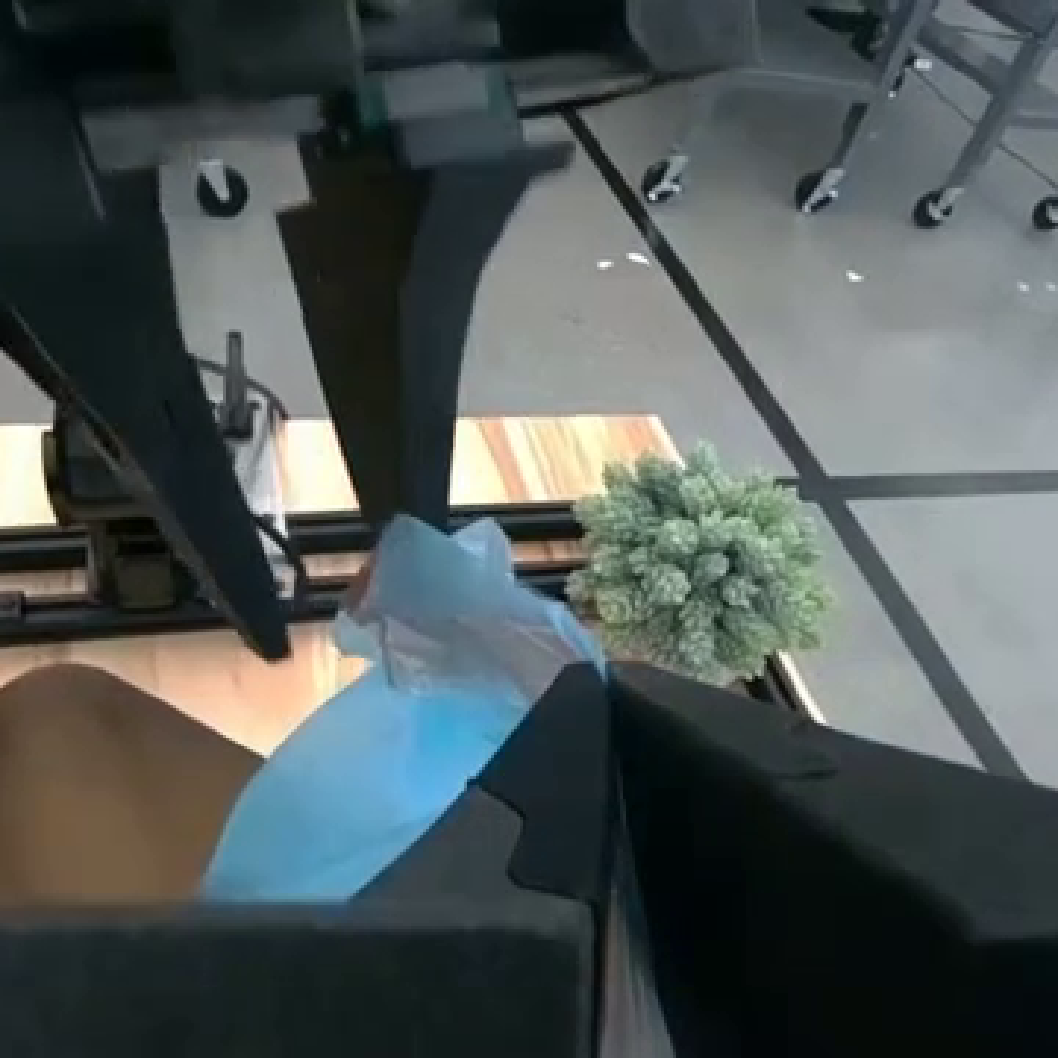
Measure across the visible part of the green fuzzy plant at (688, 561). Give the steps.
Actual span: about 14.0 cm
Opposite edges: (583, 547), (824, 581)
Apparent span = sqrt((824 - 583)^2 + (581 - 547)^2) = 243 px
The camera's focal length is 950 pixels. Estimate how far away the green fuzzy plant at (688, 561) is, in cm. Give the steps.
Distance = focal length * actual span / apparent span = 950 * 14.0 / 243 = 54.7 cm
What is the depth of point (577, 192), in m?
2.790
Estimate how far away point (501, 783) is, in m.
0.075
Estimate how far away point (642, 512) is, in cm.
54.0
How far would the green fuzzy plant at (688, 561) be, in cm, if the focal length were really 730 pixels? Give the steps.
Distance = focal length * actual span / apparent span = 730 * 14.0 / 243 = 42.1 cm
